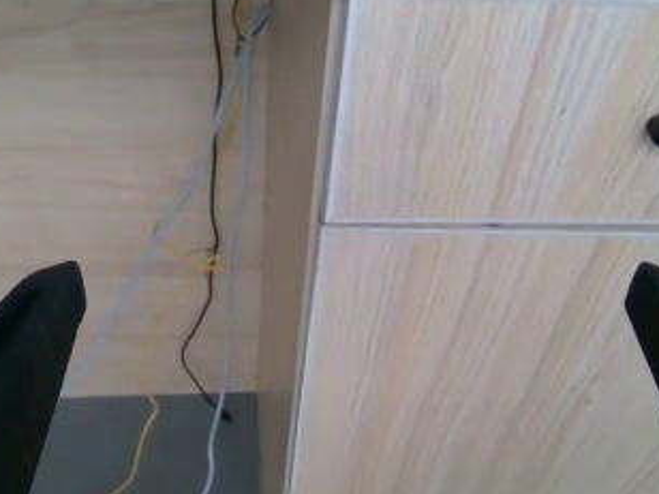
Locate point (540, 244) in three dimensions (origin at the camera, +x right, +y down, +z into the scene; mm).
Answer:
(119, 1, 405)

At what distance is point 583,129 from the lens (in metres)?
0.35

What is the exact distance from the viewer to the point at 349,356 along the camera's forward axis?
47.0 centimetres

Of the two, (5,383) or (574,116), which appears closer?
(5,383)

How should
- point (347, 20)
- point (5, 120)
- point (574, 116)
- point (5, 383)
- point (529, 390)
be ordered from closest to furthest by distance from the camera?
1. point (5, 383)
2. point (347, 20)
3. point (574, 116)
4. point (529, 390)
5. point (5, 120)

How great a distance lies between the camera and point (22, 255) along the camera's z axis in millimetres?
956

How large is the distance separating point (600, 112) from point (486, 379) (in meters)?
0.22

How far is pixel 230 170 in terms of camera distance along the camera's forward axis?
2.833 ft

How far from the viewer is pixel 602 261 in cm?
41.9

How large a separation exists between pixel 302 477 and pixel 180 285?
498 millimetres

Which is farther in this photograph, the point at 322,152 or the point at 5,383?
the point at 322,152

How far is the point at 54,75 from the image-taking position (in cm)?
78.2

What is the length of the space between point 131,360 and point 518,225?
856 mm

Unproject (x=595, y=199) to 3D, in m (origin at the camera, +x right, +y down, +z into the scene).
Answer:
(0.142, -0.024, 0.385)

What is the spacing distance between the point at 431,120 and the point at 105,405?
955 millimetres

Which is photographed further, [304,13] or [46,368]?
[304,13]

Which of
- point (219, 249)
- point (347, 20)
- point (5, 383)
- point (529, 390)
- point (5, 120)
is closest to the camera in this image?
point (5, 383)

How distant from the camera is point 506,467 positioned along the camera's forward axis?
59.3 cm

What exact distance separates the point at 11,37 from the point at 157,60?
15.2 centimetres

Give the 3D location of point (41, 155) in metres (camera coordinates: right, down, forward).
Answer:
(-0.348, -0.108, 0.849)

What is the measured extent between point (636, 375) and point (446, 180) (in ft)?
0.81

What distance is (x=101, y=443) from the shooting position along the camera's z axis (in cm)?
109.1

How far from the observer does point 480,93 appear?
1.092 ft
